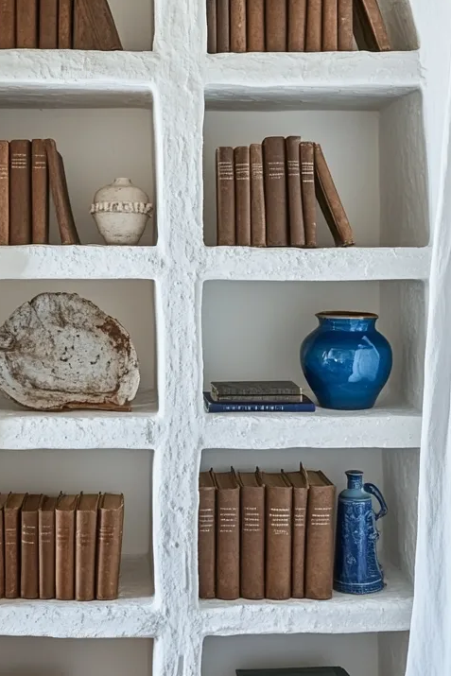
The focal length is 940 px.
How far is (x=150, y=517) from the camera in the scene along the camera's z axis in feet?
8.67

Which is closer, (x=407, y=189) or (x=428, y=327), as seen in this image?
(x=428, y=327)

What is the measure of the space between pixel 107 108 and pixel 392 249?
0.87m

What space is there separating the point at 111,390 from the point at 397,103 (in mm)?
1070

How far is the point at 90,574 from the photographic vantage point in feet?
7.54

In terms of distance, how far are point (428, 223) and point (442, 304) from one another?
23.6 inches

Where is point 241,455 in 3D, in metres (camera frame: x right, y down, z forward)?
(0.04, 0.32, 2.65)

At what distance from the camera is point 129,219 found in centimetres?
232

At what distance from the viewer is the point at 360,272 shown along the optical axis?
7.62ft

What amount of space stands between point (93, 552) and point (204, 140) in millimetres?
1151

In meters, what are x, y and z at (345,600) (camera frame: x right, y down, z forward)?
(0.29, 0.63, 2.36)

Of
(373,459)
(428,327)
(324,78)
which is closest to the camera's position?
(428,327)

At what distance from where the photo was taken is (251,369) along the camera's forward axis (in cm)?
266

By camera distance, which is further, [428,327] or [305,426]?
[305,426]

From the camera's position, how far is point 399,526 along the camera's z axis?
8.51 ft

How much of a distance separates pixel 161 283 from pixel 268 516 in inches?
24.9

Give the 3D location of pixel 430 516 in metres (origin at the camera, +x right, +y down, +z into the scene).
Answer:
(0.38, 0.33, 1.83)

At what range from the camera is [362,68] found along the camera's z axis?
2.29 m

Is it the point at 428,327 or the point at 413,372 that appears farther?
the point at 413,372

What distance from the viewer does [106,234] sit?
7.65 feet

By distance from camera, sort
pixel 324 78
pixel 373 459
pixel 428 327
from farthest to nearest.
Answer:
pixel 373 459 > pixel 324 78 > pixel 428 327

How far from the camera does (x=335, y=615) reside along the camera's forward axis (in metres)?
2.33

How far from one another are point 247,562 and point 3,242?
3.22 ft
